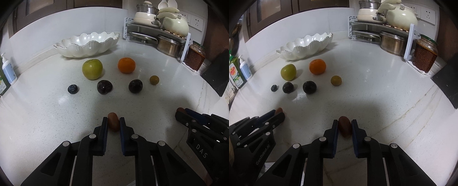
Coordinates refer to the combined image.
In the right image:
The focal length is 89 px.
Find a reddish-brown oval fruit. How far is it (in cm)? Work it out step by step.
Location: (345, 127)
Endpoints: (343, 115), (346, 137)
Apparent size = √((346 - 343)² + (137 - 115)²) = 22 px
True size ≈ 3.0 cm
Distance from the camera = focal length · true size / apparent size = 89 · 3.0 / 22 = 12.1 cm
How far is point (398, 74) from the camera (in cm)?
21.6
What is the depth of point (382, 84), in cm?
18.8
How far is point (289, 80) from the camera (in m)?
0.205
